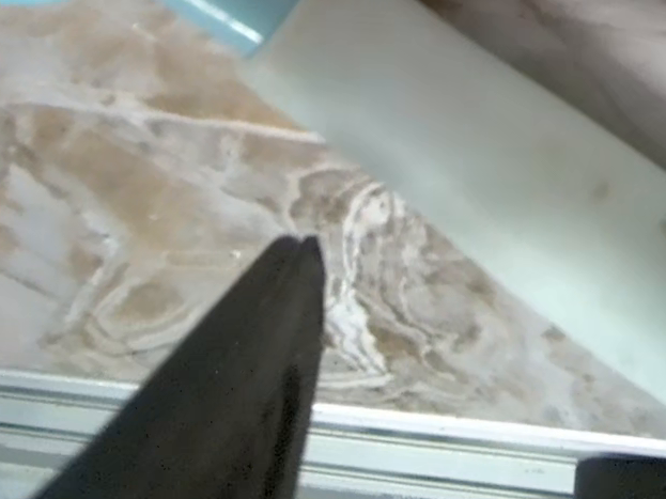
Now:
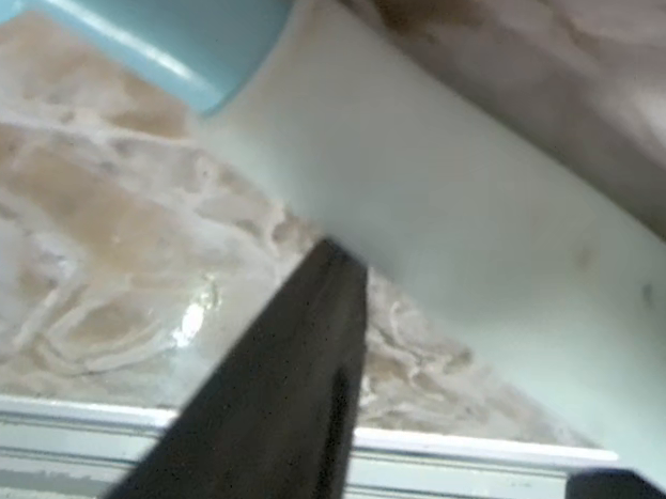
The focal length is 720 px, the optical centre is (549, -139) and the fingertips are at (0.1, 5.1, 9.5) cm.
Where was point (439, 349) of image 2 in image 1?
[446, 327]
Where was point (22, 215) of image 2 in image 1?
[71, 194]
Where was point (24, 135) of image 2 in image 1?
[73, 117]
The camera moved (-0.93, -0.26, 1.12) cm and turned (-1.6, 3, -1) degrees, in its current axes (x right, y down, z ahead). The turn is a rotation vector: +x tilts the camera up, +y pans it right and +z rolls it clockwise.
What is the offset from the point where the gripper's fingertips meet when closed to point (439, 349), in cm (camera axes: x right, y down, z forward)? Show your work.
In image 1: (446, 327)
Lens distortion: small
Corrected for the turn = (446, 327) rotated by (1.6, -3, 1) degrees = (401, 301)
Parallax in y = 301 − 349 = -48 px
Pixels from centre = 301 − (-139) = 440 px
Depth = (focal length × move down − pixels from centre × move ahead) ÷ parallax = (720 × (-0.26) − 440 × 1.12) ÷ (-48) = (-187.2 − 492.8) ÷ (-48) = -680 ÷ (-48) = 14.2 cm
Right of the camera ≈ -2.2 cm
Down from the camera ≈ 9.0 cm
From the fingertips = (right, down, depth) − fingertips = (-2.2, 9.0, 14.2) − (0.1, 5.1, 9.5) = (-2.3, 3.9, 4.7) cm
Is that point where the fingertips would close? no
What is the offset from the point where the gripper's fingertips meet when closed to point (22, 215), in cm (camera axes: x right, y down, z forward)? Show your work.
In image 1: (71, 194)
Lens distortion: small
Corrected for the turn = (71, 194) rotated by (1.6, -3, 1) degrees = (15, 173)
Parallax in y = 173 − 215 = -42 px
Pixels from centre = 173 − (-139) = 312 px
Depth = (focal length × move down − pixels from centre × move ahead) ÷ parallax = (720 × (-0.26) − 312 × 1.12) ÷ (-42) = (-187.2 − 349.44) ÷ (-42) = -536.64 ÷ (-42) = 12.8 cm
Right of the camera ≈ -9.4 cm
Down from the camera ≈ 5.9 cm
From the fingertips = (right, down, depth) − fingertips = (-9.4, 5.9, 12.8) − (0.1, 5.1, 9.5) = (-9.5, 0.8, 3.3) cm
Is that point where the fingertips would close? no
